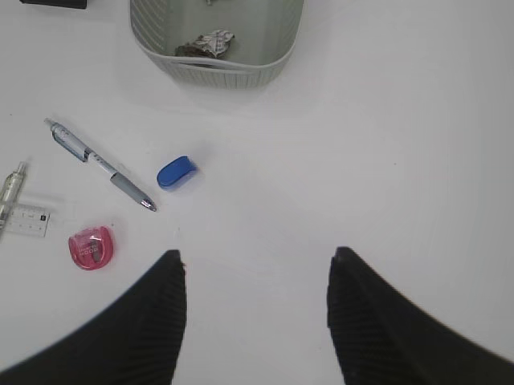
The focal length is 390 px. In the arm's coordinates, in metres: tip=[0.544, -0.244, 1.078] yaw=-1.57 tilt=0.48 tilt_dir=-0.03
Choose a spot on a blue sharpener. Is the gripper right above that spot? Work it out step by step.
Blue sharpener: at (181, 166)
Going straight down, the gripper lands at: (245, 217)
Error right in the picture: about -0.064 m
Error up in the picture: about 0.052 m
Picture right, in the arm's axes = (cos(yaw), sin(yaw)) = (cos(-1.57), sin(-1.57)) = (0.001, -1.000)
Picture up, in the arm's axes = (-sin(yaw), cos(yaw)) = (1.000, 0.001)
Move = error right * picture right + error up * picture up = -0.064 * (0.001, -1.000) + 0.052 * (1.000, 0.001) = (0.052, 0.064) m
Goal = tip + move = (0.544, -0.244) + (0.052, 0.064) = (0.596, -0.180) m
Distance to move = sqrt(0.052^2 + 0.064^2) = 0.082 m
Lined up (within 0.02 m)? 0.082 >= 0.02, so no
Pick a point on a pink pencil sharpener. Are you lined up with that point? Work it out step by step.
Pink pencil sharpener: at (91, 249)
Going straight down, the gripper lands at: (245, 217)
Error right in the picture: about -0.152 m
Error up in the picture: about -0.028 m
Picture right, in the arm's axes = (cos(yaw), sin(yaw)) = (cos(-1.57), sin(-1.57)) = (0.001, -1.000)
Picture up, in the arm's axes = (-sin(yaw), cos(yaw)) = (1.000, 0.001)
Move = error right * picture right + error up * picture up = -0.152 * (0.001, -1.000) + (-0.028) * (1.000, 0.001) = (-0.028, 0.152) m
Goal = tip + move = (0.544, -0.244) + (-0.028, 0.152) = (0.516, -0.092) m
Distance to move = sqrt((-0.028)^2 + 0.152^2) = 0.155 m
Lined up (within 0.02 m)? 0.155 >= 0.02, so no
